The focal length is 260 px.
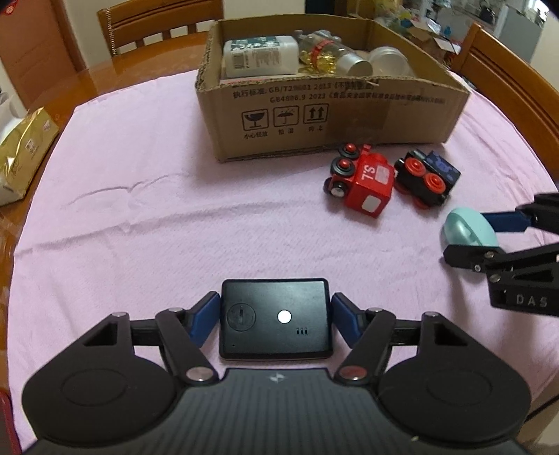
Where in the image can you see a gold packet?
(21, 154)

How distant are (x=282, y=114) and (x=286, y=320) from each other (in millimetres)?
148

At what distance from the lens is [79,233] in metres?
0.188

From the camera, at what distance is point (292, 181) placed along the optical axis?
211mm

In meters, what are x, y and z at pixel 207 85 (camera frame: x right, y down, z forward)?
(-0.055, -0.119, 0.178)

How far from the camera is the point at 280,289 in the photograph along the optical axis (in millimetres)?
152

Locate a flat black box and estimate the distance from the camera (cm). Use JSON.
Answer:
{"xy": [274, 319], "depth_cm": 14.3}

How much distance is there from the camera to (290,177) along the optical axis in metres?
0.214

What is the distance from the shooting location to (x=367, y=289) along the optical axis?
6.57 inches

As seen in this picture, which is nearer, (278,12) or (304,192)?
(304,192)

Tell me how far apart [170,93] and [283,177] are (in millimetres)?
217

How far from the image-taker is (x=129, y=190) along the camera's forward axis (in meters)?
0.210

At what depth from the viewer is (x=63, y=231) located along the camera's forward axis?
189 millimetres

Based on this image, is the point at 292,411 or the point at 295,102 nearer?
the point at 292,411

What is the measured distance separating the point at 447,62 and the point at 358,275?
3479 mm

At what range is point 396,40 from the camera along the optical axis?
10.19 inches

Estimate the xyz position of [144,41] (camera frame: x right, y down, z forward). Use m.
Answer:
(-0.410, -0.600, 0.562)

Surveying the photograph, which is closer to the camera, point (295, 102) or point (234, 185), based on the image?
point (295, 102)

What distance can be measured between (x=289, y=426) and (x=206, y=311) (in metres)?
0.088
